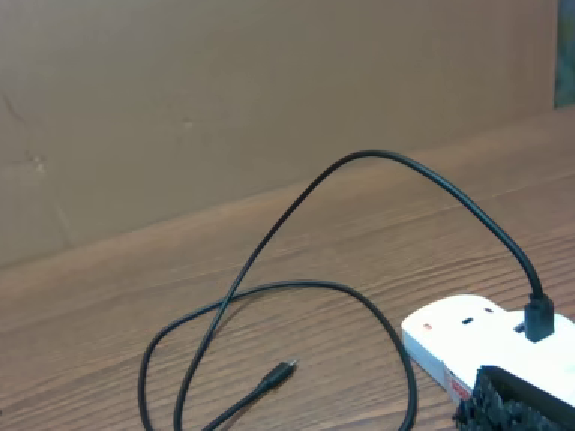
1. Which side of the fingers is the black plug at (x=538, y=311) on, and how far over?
Around 16.0 centimetres right.
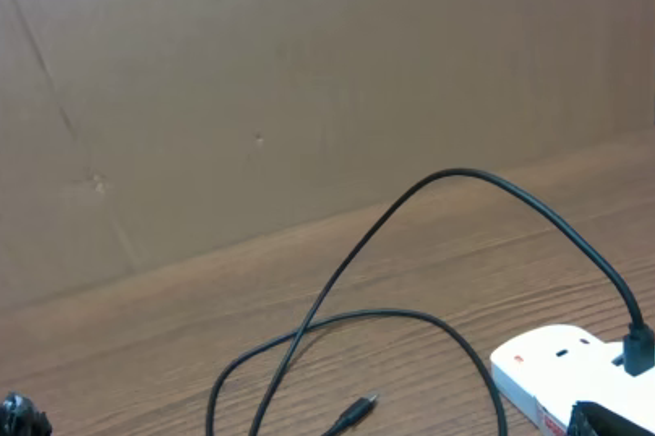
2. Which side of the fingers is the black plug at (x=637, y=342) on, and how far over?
Around 15.9 centimetres right.
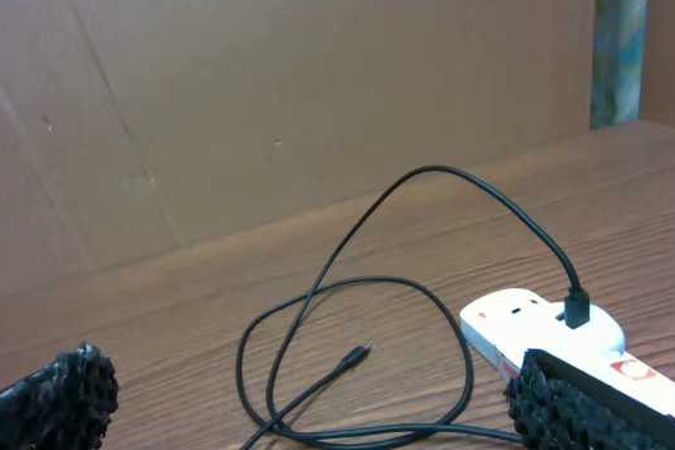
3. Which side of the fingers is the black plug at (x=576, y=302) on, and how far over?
Around 16.1 centimetres right.
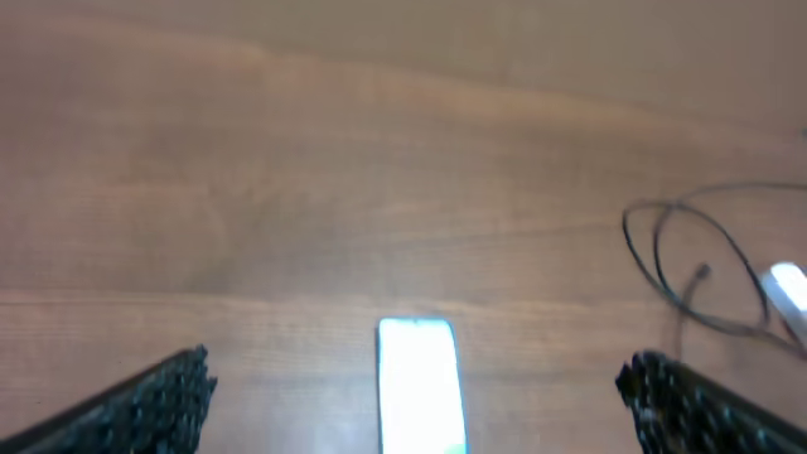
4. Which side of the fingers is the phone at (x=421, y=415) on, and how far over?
Around 1.5 centimetres right.
